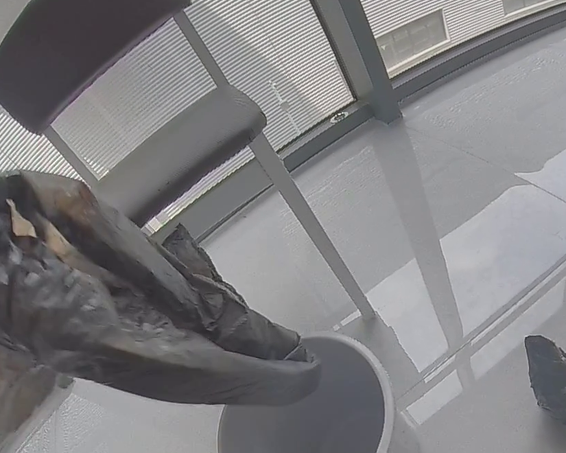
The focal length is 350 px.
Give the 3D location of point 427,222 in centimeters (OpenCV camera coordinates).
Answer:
(33.3, -2.0, 79.9)

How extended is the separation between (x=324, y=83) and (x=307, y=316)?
0.867 m

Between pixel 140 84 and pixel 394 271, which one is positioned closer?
pixel 394 271

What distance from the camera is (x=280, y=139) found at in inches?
51.24

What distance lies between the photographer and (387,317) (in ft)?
2.185

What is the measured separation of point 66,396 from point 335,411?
3.696ft

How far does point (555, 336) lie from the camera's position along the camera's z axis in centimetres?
45.5

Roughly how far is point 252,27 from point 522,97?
2.850ft

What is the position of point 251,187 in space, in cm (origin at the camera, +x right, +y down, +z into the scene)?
(-4.3, -5.2, 50.2)

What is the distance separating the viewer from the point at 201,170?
44.9cm

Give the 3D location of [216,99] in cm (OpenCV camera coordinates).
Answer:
(-11.4, -21.2, 62.0)

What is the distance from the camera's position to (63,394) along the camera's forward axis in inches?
45.83

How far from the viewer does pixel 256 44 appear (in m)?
1.160

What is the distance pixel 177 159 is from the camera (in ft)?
1.573

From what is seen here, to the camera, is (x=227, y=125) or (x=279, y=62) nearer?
(x=227, y=125)

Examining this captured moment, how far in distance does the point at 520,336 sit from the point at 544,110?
0.787 meters

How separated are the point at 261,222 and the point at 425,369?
0.745 metres

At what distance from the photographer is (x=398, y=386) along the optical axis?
550mm

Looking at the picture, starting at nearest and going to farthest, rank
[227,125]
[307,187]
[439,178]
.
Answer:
1. [227,125]
2. [439,178]
3. [307,187]

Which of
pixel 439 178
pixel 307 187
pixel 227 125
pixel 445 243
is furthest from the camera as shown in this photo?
pixel 307 187

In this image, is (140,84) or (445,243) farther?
(140,84)

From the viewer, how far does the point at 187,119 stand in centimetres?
62.1

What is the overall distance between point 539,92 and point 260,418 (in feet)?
4.074
